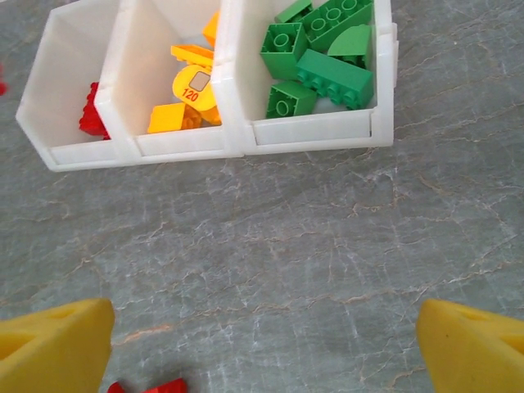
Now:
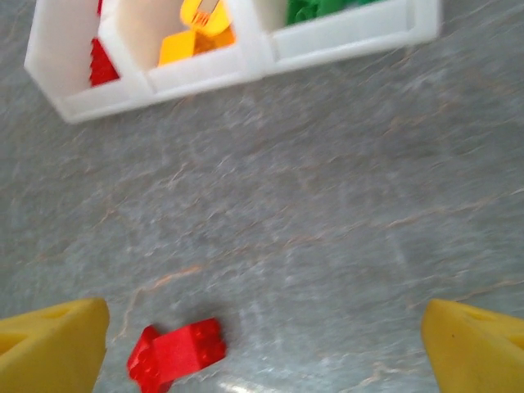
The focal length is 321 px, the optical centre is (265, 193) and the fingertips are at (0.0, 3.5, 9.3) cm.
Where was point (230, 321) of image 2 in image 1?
[197, 382]
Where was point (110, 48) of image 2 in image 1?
[103, 113]
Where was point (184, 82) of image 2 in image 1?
[171, 151]
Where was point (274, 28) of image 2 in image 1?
[256, 119]
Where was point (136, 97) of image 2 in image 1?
[123, 157]
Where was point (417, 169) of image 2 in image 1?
[374, 252]
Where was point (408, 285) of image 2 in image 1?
[362, 358]
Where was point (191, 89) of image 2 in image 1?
[177, 158]
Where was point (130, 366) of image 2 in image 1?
out of view
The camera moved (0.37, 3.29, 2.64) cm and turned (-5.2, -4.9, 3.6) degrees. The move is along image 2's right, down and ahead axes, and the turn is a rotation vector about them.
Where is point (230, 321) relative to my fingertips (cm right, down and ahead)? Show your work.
In image 1: (197, 382)
Lens distortion: small, but the parallax is too slight for a reliable depth
Estimated depth ≈ 25.2 cm
Right of the camera = (x - centre x) · depth / focal length = (230 - 265) · 25.2 / 321 = -2.7 cm
Down from the camera = (y - centre y) · depth / focal length = (321 - 193) · 25.2 / 321 = 10.0 cm
Offset = (right, down, depth) - fingertips = (-2.7, 10.0, 25.2) - (0.0, 3.5, 9.3) = (-2.7, 6.5, 15.9) cm
Between the fingers? no
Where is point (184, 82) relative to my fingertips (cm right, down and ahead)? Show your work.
In image 1: (171, 151)
Lens distortion: small
Without the rotation = (171, 151) rotated by (5.2, 4.9, -3.6) degrees = (196, 127)
Parallax in y = 127 - 82 = 45 px
Pixels from centre = 127 - 193 = -66 px
Depth = (focal length · move down - pixels from centre · move ahead) / parallax = (321 · 3.29 - (-66) · 2.64) / 45 = (1056.09 - (-174.24)) / 45 = 1230.33 / 45 = 27.3 cm
Right of the camera = (x - centre x) · depth / focal length = (184 - 265) · 27.3 / 321 = -6.9 cm
Down from the camera = (y - centre y) · depth / focal length = (82 - 193) · 27.3 / 321 = -9.4 cm
Offset = (right, down, depth) - fingertips = (-6.9, -9.4, 27.3) - (0.0, 3.5, 9.3) = (-6.9, -12.9, 18.0) cm
Between the fingers? no
